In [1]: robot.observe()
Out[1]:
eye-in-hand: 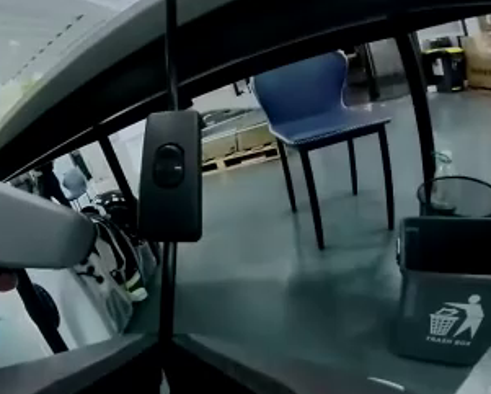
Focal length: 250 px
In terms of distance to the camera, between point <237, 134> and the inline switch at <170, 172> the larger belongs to point <237, 134>.
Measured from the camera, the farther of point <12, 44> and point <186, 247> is point <12, 44>.
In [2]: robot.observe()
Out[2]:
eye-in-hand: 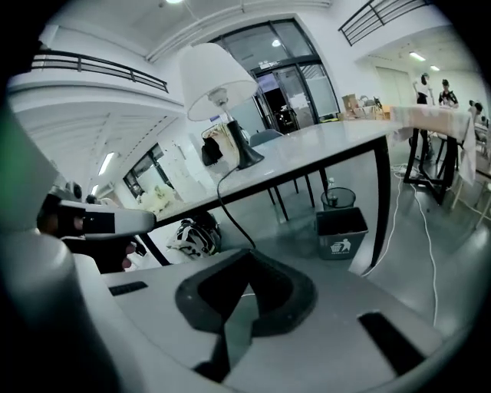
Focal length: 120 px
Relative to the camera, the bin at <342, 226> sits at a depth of 0.588 m.
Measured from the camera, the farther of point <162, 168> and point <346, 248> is point <162, 168>.
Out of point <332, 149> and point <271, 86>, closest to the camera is point <332, 149>.
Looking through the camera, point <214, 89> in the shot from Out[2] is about 0.191 m away.
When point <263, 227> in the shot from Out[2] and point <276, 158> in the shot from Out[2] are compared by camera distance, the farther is point <263, 227> in the shot from Out[2].
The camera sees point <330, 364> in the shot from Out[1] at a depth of 0.554 m.
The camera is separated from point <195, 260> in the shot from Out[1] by 1.098 m.
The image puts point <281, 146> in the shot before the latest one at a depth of 1.167 m.
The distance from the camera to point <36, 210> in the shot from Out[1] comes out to 0.061 m.
